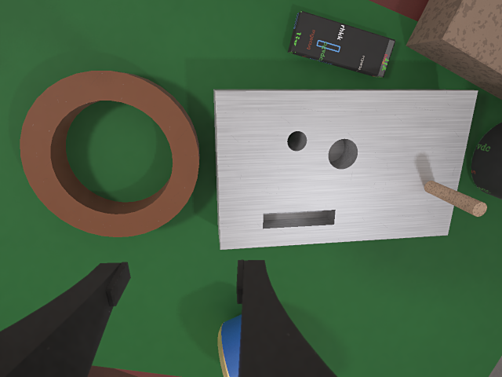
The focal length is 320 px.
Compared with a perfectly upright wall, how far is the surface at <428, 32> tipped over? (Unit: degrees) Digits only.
0
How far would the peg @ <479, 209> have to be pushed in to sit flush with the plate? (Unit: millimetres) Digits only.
45
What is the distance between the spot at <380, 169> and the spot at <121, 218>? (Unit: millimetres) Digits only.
182
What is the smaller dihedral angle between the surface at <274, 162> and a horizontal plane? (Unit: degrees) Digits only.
0
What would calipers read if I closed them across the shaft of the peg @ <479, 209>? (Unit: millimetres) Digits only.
9
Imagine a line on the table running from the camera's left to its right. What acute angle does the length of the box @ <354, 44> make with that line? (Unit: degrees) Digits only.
14
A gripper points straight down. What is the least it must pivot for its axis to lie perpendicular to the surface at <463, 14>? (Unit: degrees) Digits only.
0
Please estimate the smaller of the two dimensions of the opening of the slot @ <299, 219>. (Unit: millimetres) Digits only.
12
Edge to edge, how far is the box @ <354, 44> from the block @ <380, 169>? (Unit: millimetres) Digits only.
8
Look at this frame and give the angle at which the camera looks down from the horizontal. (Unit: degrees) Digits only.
70
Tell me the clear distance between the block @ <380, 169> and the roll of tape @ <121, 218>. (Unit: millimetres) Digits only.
12
